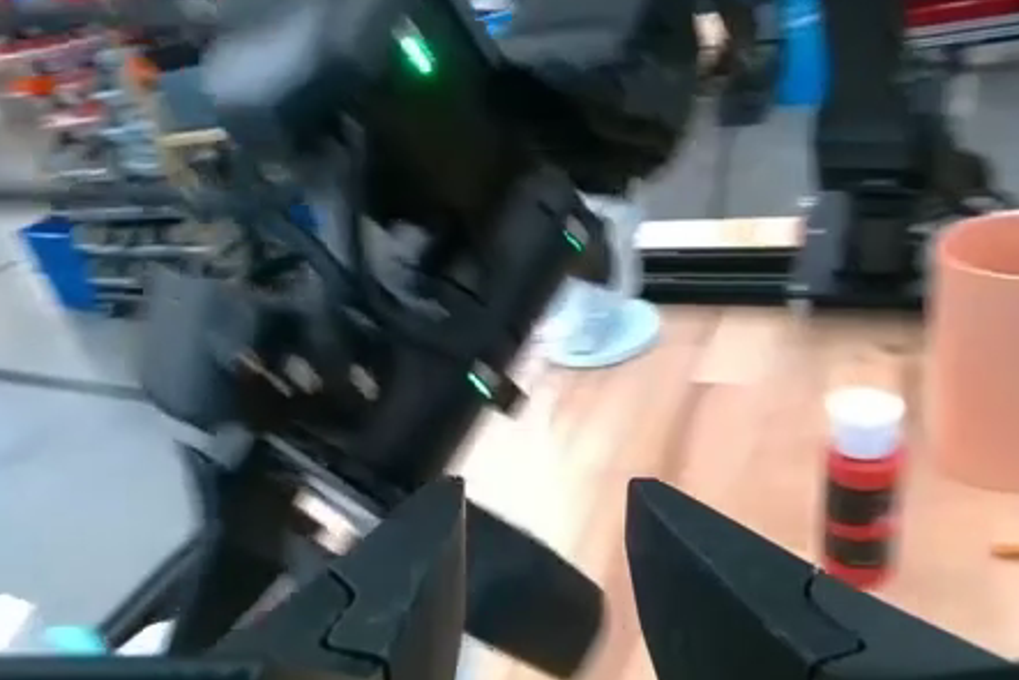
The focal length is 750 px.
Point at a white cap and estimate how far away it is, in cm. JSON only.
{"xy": [867, 411], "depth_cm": 32.1}
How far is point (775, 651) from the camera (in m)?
0.06
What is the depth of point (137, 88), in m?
2.47
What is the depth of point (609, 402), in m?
0.54
